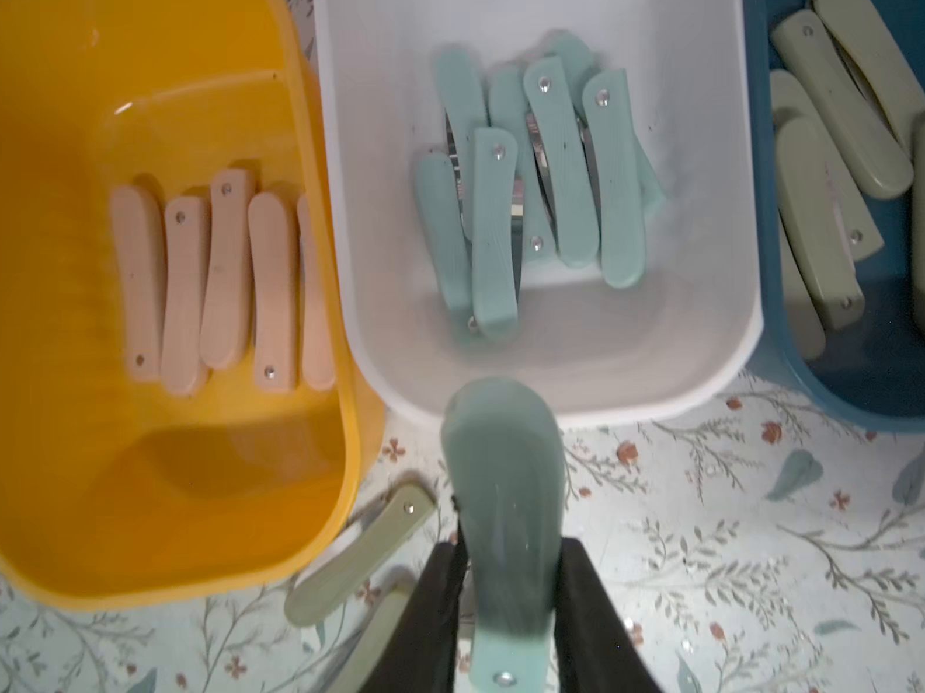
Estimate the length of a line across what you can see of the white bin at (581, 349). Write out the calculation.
Physical size ≈ 16.0 cm
Edge pixels: (333, 217), (752, 190)
Size in pixels = sqrt((752 - 333)^2 + (217 - 190)^2) = 420 px
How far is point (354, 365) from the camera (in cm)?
16.3
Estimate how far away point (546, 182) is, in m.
0.196
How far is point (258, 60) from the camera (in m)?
0.209
